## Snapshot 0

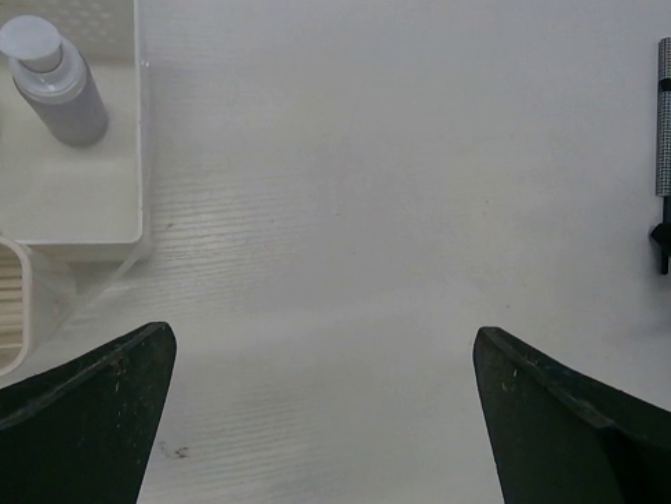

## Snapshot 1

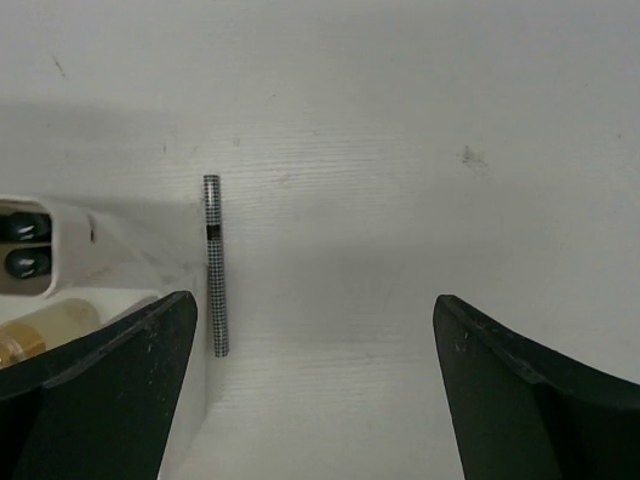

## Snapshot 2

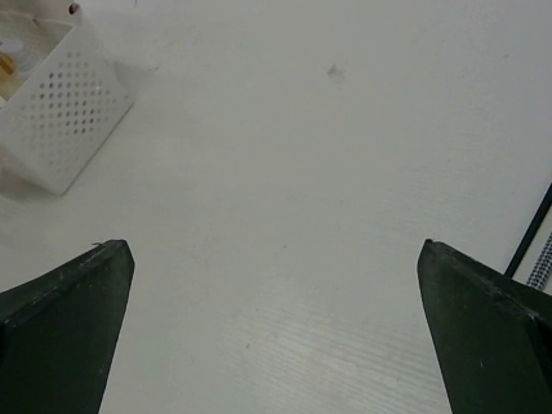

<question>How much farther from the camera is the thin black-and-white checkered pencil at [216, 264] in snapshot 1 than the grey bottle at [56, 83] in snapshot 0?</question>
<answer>0.114 meters</answer>
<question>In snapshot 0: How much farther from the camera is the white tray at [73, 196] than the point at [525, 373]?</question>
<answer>0.189 meters</answer>
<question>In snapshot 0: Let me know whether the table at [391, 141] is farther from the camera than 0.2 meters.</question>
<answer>yes</answer>
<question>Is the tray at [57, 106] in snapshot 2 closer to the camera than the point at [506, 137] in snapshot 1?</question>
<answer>no</answer>
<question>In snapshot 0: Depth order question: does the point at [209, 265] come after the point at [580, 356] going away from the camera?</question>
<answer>no</answer>
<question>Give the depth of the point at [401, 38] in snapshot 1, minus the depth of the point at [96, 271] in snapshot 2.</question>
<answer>0.202 meters</answer>
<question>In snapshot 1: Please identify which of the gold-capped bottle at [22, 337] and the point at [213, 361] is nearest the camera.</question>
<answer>the gold-capped bottle at [22, 337]</answer>
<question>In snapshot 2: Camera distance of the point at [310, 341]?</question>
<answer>0.332 meters</answer>
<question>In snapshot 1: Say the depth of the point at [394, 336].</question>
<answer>0.343 meters</answer>
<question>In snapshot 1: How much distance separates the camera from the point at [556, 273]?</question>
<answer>0.338 meters</answer>
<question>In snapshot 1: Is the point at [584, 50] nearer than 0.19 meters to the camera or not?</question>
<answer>no</answer>
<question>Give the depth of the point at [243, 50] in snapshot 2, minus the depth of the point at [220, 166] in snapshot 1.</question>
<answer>0.159 meters</answer>
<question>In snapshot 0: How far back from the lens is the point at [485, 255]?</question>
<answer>0.371 meters</answer>
